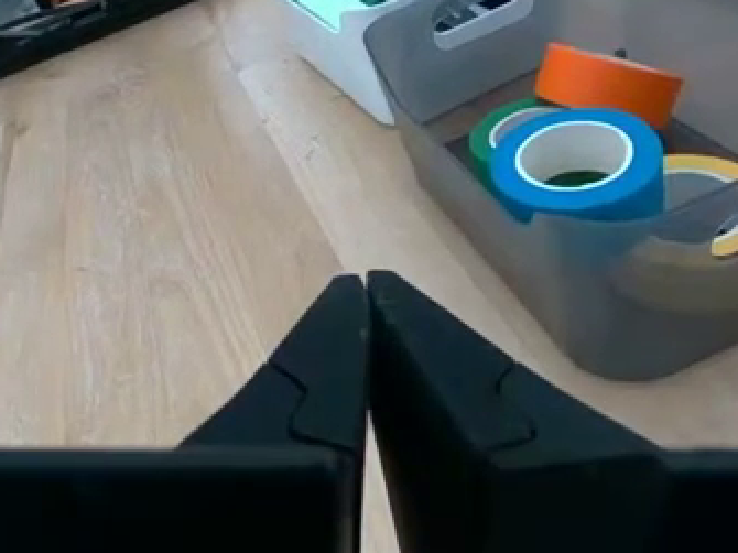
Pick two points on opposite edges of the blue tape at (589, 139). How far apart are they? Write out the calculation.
True size: about 6.0 cm
Edge pixels: (490, 164), (661, 164)
Apparent size = 661 - 490 = 171 px
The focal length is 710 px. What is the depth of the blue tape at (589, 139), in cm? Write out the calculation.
Distance = focal length * true size / apparent size = 710 * 6.0 / 171 = 24.9 cm
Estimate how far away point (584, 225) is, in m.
0.20
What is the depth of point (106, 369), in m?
0.33
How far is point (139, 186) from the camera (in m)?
0.46
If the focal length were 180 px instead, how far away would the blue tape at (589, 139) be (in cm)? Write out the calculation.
Distance = focal length * true size / apparent size = 180 * 6.0 / 171 = 6.3 cm
